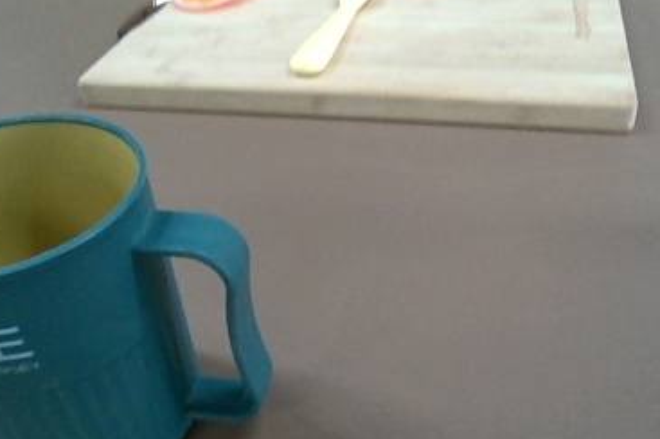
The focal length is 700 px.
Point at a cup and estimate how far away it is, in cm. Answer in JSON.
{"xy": [17, 303], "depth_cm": 17.0}
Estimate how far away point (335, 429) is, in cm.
24.4
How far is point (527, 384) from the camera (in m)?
0.253
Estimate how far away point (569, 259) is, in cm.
30.2
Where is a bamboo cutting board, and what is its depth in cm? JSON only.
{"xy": [491, 42], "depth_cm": 43.3}
